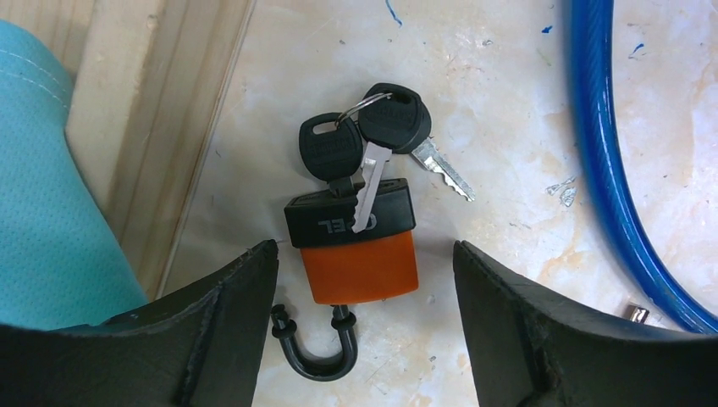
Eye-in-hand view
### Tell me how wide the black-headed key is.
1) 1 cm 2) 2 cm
2

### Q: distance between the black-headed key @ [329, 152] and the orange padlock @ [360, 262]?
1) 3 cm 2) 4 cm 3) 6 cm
2

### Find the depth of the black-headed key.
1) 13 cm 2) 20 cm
1

